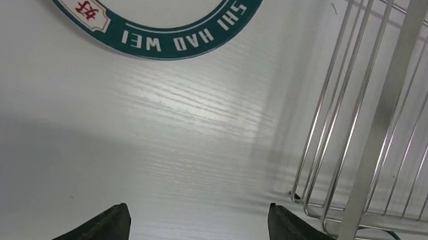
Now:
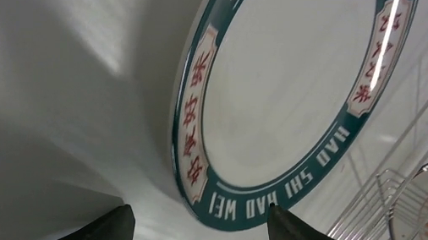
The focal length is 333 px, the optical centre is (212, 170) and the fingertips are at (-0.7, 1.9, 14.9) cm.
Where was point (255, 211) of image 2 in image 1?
[186, 45]
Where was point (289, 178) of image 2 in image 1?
[220, 15]
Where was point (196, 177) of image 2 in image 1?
[93, 15]
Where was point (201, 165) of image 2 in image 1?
[96, 8]
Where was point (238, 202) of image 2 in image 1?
[161, 39]
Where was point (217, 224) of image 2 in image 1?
[138, 52]
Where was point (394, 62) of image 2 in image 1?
out of view
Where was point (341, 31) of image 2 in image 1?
out of view
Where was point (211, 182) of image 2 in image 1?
[117, 22]
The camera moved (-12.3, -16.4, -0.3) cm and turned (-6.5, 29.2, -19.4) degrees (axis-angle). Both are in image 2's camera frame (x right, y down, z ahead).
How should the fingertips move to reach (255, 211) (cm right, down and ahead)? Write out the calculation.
Same point in image 1: (186, 45)
Lens distortion: small
With the camera's turn undone = (186, 45) rotated by (6.5, -29.2, 19.4) degrees = (52, -59)
Shift in y = -59 - 211 = -270 px
Pixels from centre = -59 - 170 = -229 px
Depth = (focal length * move down - pixels from centre * move ahead) / shift = (333 * (-16.4) - (-229) * (-0.3)) / (-270) = (-5461.2 - 68.7) / (-270) = -5529.9 / (-270) = 20.5 cm
Right of the camera = (x - centre x) * depth / focal length = (255 - 212) * 20.5 / 333 = 2.6 cm
Down from the camera = (y - centre y) * depth / focal length = (211 - 170) * 20.5 / 333 = 2.5 cm
Offset = (right, down, depth) - fingertips = (2.6, 2.5, 20.5) - (-0.7, 1.9, 14.9) = (3.3, 0.6, 5.6) cm
Between the fingers? no
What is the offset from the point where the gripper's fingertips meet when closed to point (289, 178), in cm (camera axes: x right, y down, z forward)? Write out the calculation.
Same point in image 1: (220, 15)
Lens distortion: small
With the camera's turn undone = (220, 15) rotated by (6.5, -29.2, 19.4) degrees = (105, -67)
Shift in y = -67 - 178 = -245 px
Pixels from centre = -67 - 170 = -237 px
Depth = (focal length * move down - pixels from centre * move ahead) / shift = (333 * (-16.4) - (-237) * (-0.3)) / (-245) = (-5461.2 - 71.1) / (-245) = -5532.3 / (-245) = 22.6 cm
Right of the camera = (x - centre x) * depth / focal length = (289 - 212) * 22.6 / 333 = 5.2 cm
Down from the camera = (y - centre y) * depth / focal length = (178 - 170) * 22.6 / 333 = 0.5 cm
Offset = (right, down, depth) - fingertips = (5.2, 0.5, 22.6) - (-0.7, 1.9, 14.9) = (5.9, -1.4, 7.7) cm
Between the fingers? no
